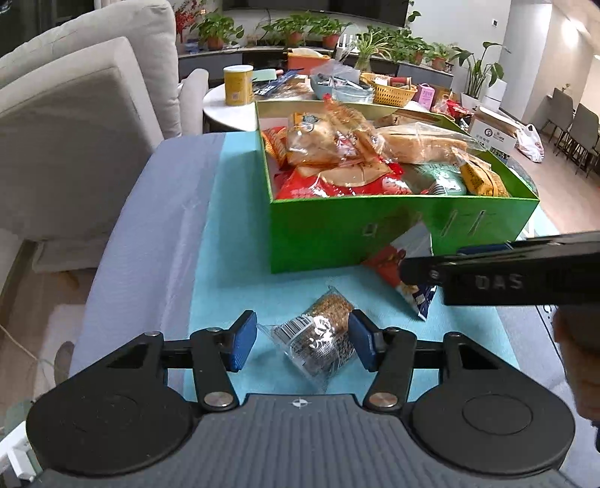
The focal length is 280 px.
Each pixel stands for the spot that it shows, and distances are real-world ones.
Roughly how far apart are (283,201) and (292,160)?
67mm

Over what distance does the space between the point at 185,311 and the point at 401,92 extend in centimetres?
93.6

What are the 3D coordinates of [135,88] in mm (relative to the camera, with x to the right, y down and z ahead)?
(-224, -221, 285)

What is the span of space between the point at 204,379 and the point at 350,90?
0.861 m

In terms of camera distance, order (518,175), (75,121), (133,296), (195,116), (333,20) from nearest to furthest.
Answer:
1. (133,296)
2. (75,121)
3. (195,116)
4. (518,175)
5. (333,20)

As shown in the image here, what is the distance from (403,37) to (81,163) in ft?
9.017

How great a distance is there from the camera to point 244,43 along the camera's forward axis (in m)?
1.778

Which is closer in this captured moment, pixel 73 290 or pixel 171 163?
pixel 171 163

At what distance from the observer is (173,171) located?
0.309 m

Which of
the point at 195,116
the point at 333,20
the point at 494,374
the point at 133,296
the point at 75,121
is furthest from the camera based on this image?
the point at 333,20

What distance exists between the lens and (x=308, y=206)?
0.571 ft

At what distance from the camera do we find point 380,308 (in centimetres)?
20.1

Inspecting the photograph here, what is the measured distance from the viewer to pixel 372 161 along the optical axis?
8.18 inches

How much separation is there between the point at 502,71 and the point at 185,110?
3.519 metres

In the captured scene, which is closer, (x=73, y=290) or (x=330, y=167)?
(x=330, y=167)

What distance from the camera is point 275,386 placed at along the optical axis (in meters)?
0.157

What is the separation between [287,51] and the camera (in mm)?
1813

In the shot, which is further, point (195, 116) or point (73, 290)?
point (73, 290)

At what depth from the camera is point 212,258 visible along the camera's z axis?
223mm

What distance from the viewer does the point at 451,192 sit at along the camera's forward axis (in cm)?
21.9

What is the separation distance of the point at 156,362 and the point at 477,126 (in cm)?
83.8

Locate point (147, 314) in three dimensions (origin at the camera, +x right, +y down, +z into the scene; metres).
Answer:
(-0.112, 0.046, 0.181)

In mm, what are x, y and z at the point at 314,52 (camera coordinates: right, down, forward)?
(60, -825, 955)
